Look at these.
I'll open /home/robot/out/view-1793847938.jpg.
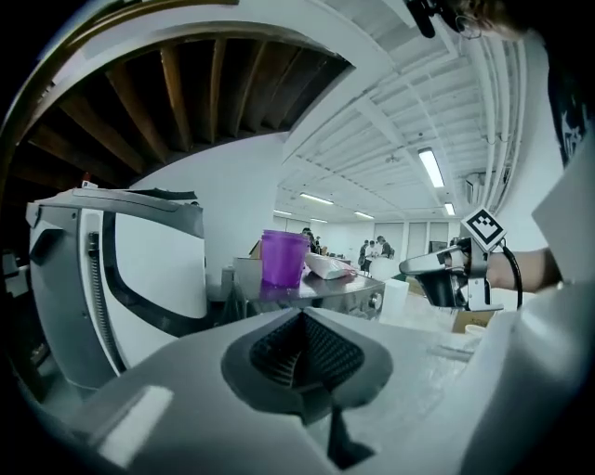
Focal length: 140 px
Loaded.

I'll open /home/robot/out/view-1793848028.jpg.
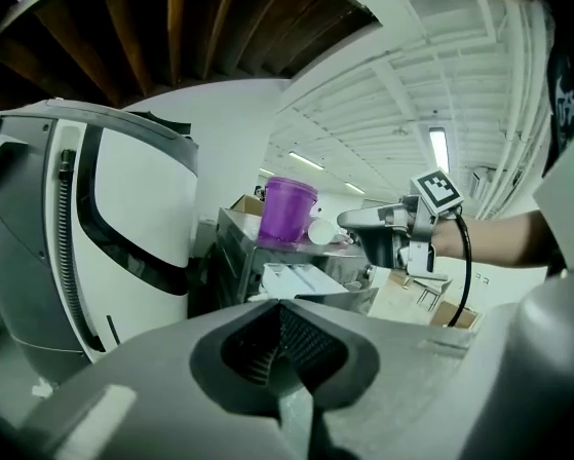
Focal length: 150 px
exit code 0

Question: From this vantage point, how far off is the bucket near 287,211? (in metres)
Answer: 0.43 m

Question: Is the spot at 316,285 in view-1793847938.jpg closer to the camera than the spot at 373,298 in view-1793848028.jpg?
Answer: no

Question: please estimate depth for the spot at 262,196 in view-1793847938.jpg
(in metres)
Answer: 1.74 m

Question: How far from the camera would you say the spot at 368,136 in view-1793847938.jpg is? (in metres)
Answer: 1.63 m

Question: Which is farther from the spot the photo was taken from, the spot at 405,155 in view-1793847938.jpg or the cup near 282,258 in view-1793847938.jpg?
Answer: the spot at 405,155 in view-1793847938.jpg

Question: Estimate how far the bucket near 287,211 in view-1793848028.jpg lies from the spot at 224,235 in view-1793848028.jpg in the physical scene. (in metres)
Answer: 0.26 m

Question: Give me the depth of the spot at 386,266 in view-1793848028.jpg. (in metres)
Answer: 0.23 m

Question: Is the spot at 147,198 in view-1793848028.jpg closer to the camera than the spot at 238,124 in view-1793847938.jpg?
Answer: yes

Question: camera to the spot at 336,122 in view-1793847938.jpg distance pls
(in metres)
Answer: 1.52 m

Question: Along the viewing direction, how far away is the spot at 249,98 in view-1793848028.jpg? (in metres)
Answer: 1.32 m

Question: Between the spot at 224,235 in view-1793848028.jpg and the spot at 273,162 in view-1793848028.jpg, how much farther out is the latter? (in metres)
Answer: 4.28 m

